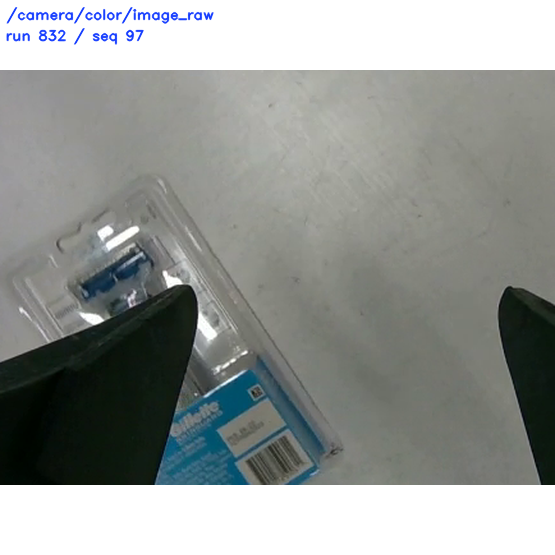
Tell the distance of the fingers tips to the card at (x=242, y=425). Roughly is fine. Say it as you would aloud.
Fifteen centimetres.

